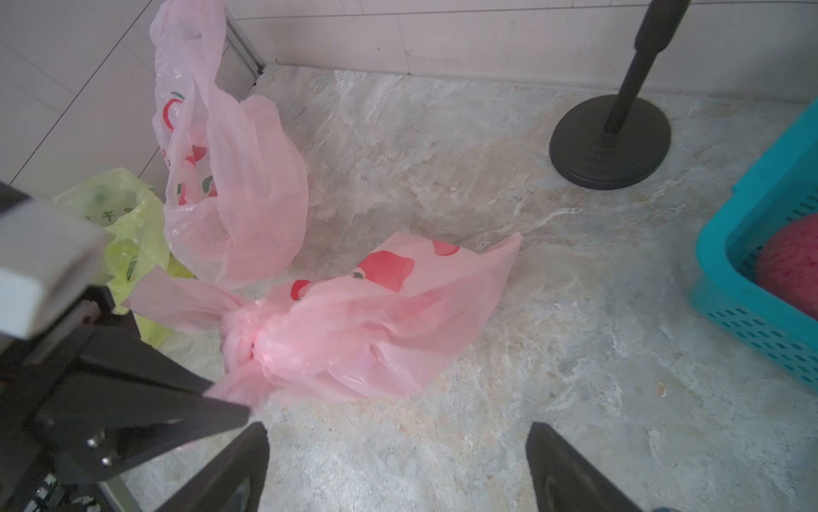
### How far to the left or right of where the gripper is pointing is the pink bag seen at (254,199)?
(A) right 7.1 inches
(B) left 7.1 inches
B

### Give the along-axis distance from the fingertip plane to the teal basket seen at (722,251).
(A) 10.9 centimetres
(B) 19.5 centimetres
A

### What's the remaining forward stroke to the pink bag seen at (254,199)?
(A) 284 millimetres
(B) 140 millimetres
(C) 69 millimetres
A

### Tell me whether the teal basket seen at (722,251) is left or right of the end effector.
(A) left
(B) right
B

